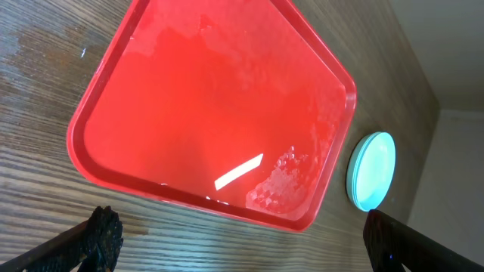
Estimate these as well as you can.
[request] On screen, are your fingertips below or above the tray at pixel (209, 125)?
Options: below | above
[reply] below
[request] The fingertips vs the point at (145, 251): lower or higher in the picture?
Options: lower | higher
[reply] higher
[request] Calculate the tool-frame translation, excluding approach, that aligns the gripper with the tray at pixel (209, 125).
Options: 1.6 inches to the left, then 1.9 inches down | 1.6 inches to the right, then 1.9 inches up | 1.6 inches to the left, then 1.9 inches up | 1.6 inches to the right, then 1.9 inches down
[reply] 1.6 inches to the left, then 1.9 inches down
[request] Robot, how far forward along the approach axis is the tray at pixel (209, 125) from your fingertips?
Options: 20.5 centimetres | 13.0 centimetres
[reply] 20.5 centimetres
